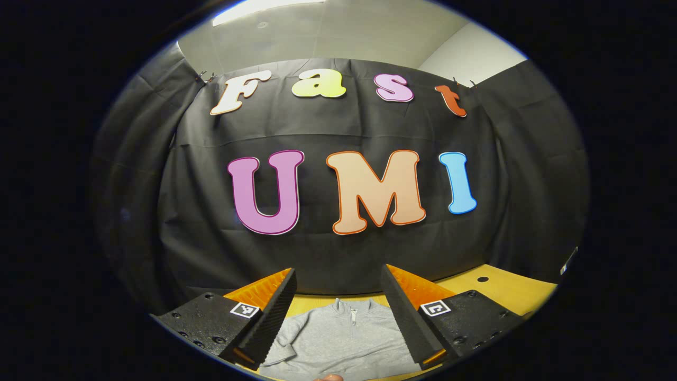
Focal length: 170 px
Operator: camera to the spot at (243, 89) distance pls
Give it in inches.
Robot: 22.8 inches.
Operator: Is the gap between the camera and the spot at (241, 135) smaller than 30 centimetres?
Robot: No.
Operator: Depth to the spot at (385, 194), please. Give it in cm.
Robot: 56.7 centimetres.
